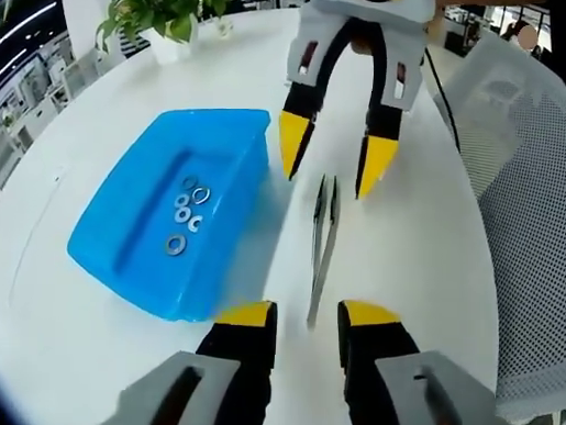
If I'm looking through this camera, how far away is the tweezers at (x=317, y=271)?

6.1 in, roughly.

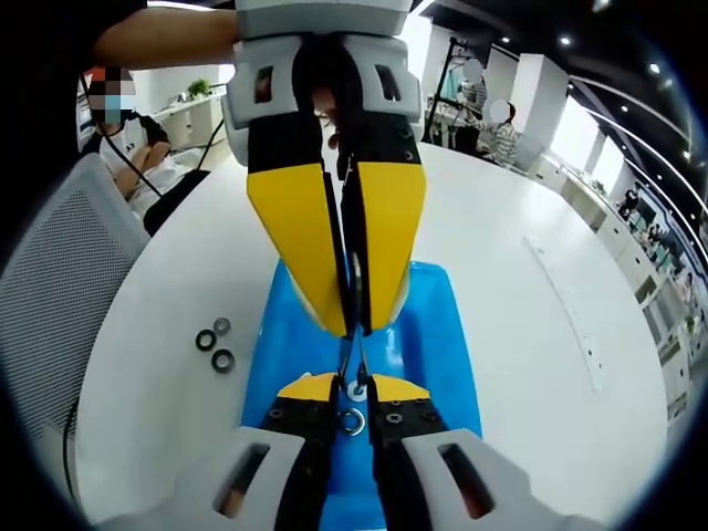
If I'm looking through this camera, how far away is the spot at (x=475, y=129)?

67.1 in, roughly.

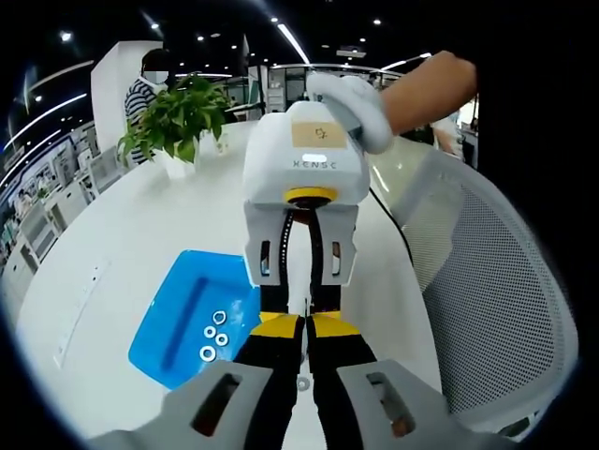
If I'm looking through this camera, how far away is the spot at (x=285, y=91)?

203.4 in, roughly.

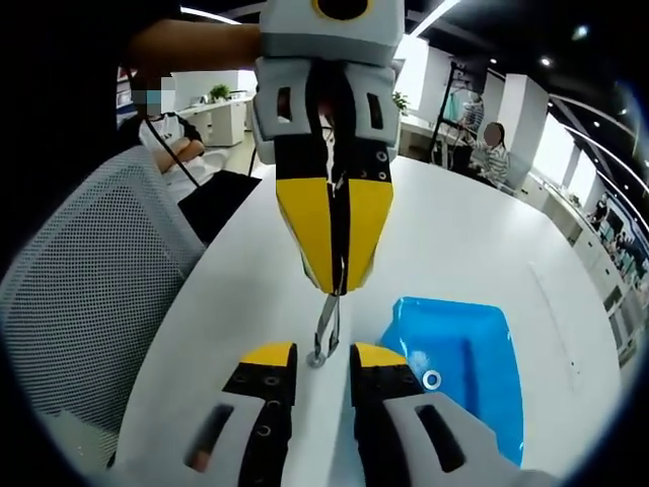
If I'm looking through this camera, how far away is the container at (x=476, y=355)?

6.3 in, roughly.

